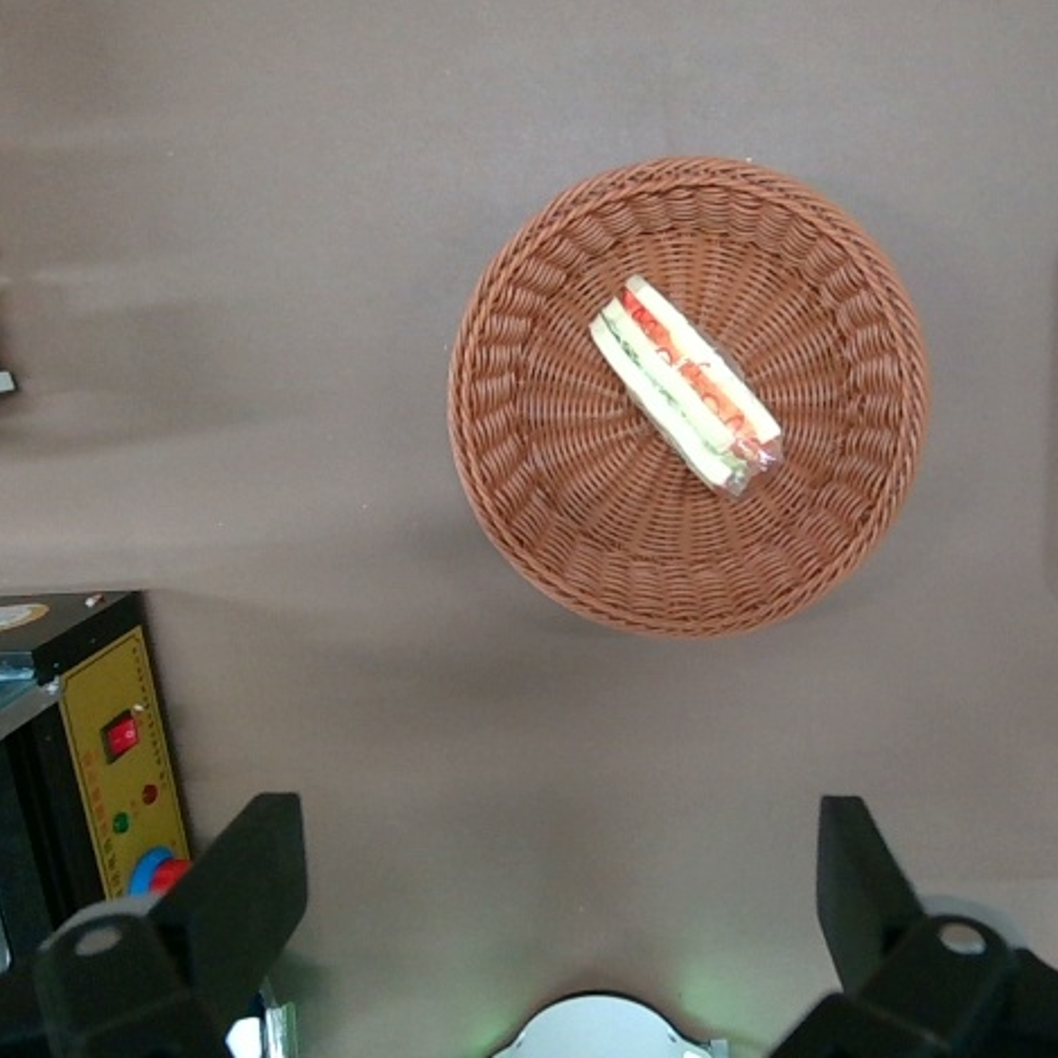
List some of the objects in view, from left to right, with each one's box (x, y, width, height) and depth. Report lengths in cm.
- brown wicker basket: [449, 158, 478, 478]; 59.2 cm
- wrapped sandwich: [591, 275, 190, 221]; 50.6 cm

